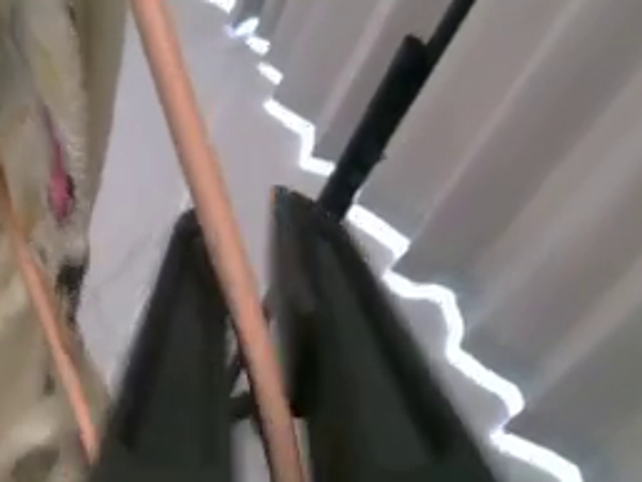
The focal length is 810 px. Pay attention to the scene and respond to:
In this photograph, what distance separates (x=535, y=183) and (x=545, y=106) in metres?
0.148

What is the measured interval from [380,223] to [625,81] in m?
0.617

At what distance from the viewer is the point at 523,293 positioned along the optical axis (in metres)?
1.589

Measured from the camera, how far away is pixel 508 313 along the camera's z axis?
162.3cm

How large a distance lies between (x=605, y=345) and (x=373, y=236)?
20.89 inches

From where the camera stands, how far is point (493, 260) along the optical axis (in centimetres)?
165.6

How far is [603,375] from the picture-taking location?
1.473 meters

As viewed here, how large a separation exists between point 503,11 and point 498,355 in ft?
2.131

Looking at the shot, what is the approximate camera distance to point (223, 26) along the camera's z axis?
215.2 centimetres

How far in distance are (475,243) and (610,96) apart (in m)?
0.400

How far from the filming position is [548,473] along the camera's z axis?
59.75 inches

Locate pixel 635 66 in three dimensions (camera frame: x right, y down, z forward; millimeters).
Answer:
(487, -275, 1360)

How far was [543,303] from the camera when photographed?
1554 mm

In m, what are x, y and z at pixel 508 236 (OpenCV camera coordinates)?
(0.348, -0.009, 1.614)

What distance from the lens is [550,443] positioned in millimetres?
1563

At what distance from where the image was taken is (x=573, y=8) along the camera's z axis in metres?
1.411

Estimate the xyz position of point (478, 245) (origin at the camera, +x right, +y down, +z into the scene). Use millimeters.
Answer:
(304, 10, 1678)
